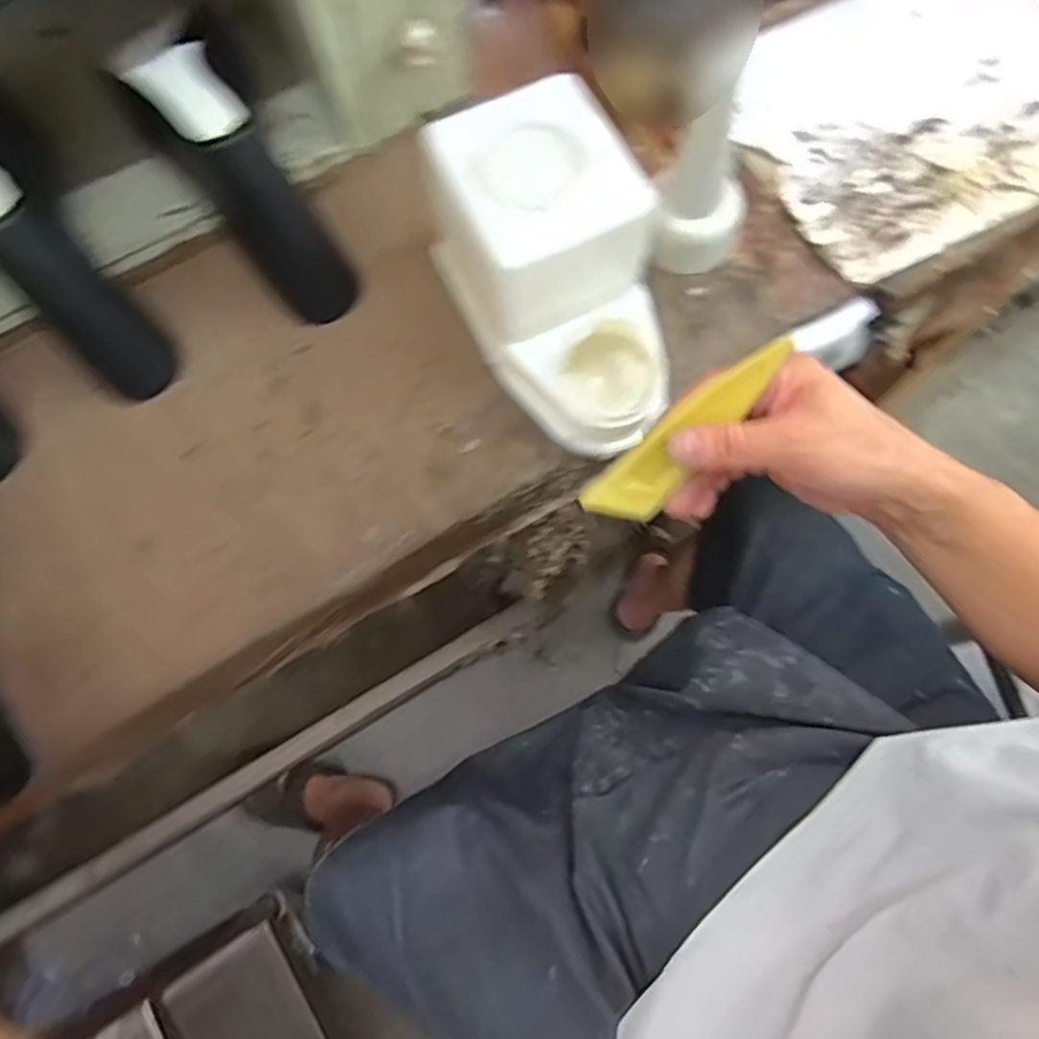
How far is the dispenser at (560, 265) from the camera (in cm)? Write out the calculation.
Endpoints: (465, 108), (634, 446)
Real size ≈ 23.8 cm
Size in the image = √((634 − 465)² + (446 − 108)²) = 378 px
Focal length ≈ 690 px
Depth = focal length × real size ÷ size in the image = 690 × 23.8 ÷ 378 = 43.4 cm
